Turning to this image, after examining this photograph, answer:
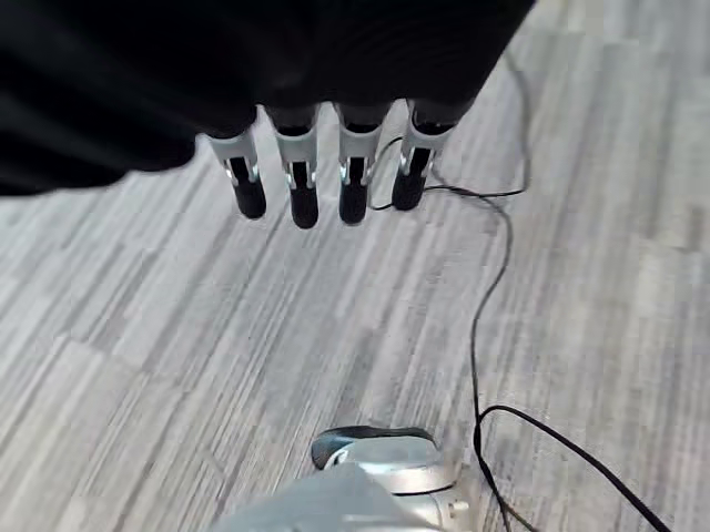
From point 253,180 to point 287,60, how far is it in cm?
12.2

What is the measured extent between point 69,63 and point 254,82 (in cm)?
3.1

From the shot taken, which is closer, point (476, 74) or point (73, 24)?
point (73, 24)

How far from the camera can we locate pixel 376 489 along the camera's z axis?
0.290 m

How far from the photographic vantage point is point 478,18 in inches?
2.55

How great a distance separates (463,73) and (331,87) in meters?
0.029

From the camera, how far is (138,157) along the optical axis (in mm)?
85

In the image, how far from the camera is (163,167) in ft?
0.306

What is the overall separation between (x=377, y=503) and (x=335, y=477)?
0.087 meters

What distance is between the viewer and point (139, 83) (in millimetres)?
65

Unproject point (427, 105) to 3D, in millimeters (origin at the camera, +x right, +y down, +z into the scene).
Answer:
(22, -49, 94)

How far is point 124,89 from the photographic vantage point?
0.066 m

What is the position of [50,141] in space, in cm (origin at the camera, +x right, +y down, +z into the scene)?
(-6.4, -3.1, 7.5)

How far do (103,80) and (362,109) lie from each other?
62 mm

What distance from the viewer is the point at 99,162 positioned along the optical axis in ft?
0.281

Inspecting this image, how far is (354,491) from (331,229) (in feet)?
1.827

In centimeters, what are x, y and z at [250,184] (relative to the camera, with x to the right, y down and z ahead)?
(-5.0, -5.3, 18.0)

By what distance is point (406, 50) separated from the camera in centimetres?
6.9

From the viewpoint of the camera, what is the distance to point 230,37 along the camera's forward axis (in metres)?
0.063
